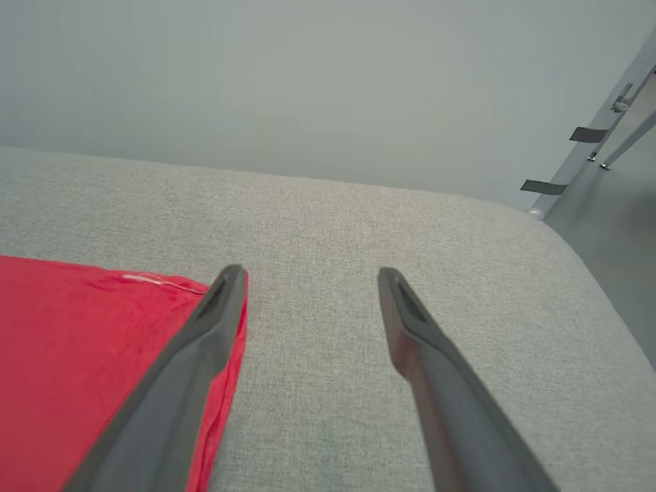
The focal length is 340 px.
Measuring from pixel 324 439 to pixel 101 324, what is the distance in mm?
151

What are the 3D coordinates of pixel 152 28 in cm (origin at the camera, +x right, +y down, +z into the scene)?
(-23.2, -28.9, 41.8)

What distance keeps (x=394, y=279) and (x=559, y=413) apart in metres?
0.194

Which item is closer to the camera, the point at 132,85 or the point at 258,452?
the point at 258,452

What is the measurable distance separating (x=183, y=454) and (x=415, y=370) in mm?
53

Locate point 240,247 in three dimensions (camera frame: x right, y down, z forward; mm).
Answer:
(-72, 1, 269)

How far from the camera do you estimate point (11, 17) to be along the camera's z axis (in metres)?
0.411

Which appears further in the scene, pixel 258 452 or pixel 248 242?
pixel 248 242

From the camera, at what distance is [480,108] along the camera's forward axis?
1.559 ft

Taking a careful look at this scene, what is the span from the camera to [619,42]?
1.331 feet

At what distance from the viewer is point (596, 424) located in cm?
21.5

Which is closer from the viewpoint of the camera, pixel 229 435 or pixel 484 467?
pixel 484 467

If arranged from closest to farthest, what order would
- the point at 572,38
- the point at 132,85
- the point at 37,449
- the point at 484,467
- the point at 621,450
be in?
1. the point at 484,467
2. the point at 37,449
3. the point at 621,450
4. the point at 572,38
5. the point at 132,85

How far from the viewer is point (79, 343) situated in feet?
0.615

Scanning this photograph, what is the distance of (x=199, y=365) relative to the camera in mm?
73

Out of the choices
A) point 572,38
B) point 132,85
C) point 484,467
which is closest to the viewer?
point 484,467

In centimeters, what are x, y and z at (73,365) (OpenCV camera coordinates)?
(-14.6, 6.9, 17.8)

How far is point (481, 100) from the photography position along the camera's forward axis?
1.531 feet

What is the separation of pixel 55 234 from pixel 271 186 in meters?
0.197

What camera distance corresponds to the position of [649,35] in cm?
39.7

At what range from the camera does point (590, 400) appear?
0.226m

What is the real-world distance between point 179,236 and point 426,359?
0.241 metres

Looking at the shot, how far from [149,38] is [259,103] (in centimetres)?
16.8
